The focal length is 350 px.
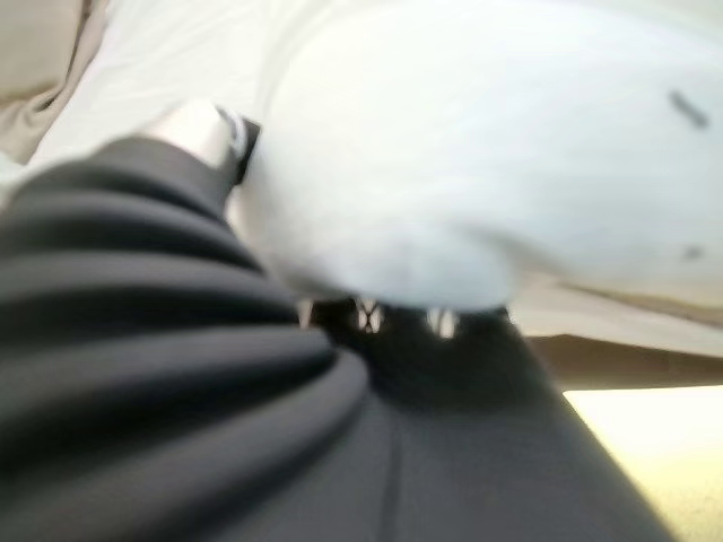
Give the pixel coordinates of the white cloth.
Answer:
(452, 168)

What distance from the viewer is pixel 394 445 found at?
0.059 meters
